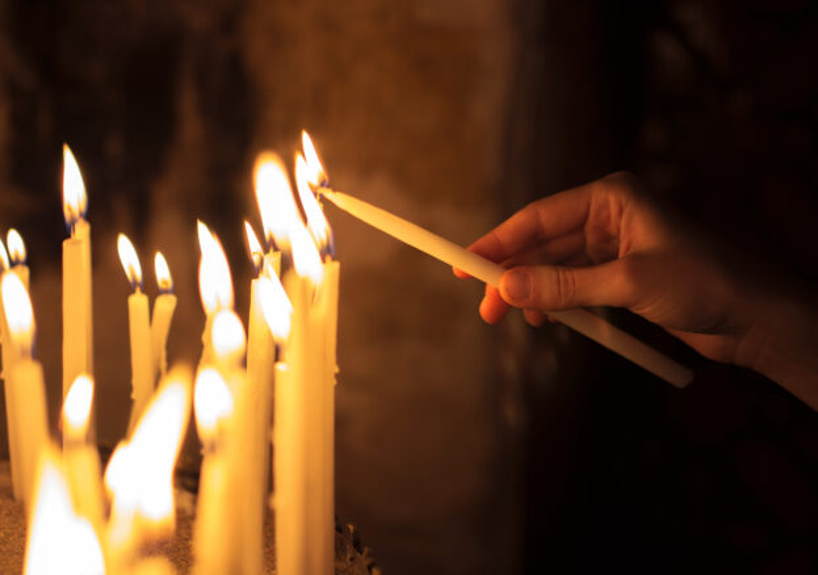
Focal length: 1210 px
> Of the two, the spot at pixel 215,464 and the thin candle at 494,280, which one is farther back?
The farther one is the thin candle at 494,280.
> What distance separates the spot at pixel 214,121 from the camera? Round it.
The camera is 81 centimeters from the spot at pixel 214,121.
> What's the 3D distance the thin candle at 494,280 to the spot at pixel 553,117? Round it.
Close to 25 centimeters.
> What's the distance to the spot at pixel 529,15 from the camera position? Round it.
75 centimeters.
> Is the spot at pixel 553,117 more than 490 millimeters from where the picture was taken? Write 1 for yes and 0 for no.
1
